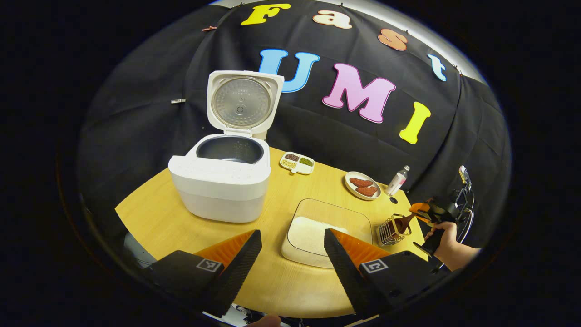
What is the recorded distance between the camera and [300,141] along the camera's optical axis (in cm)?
79.0

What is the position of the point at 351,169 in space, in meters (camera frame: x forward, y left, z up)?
(0.812, -0.354, -0.017)

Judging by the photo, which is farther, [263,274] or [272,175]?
[272,175]

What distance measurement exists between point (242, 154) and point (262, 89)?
0.255 meters

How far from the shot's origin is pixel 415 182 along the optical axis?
2.445 feet

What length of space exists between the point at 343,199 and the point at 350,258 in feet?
1.637

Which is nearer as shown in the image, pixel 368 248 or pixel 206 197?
pixel 368 248

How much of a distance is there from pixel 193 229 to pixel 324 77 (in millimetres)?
878

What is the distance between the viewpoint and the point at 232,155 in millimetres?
480

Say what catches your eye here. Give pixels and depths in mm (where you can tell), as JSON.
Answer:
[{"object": "wooden table", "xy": [172, 218]}, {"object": "rice cooker", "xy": [222, 177], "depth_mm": 237}, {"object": "wire chopstick holder", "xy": [392, 229]}]

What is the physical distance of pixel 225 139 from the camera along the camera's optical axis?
1.454ft

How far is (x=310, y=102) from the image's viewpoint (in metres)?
0.680

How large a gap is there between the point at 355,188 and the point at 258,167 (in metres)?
0.492

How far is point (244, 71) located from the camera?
322 mm

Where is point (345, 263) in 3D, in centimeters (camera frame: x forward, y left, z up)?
(7.7, -3.8, -7.8)

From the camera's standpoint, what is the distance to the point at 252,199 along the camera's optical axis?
0.897ft

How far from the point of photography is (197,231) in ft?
0.911

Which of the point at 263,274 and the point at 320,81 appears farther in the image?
the point at 320,81
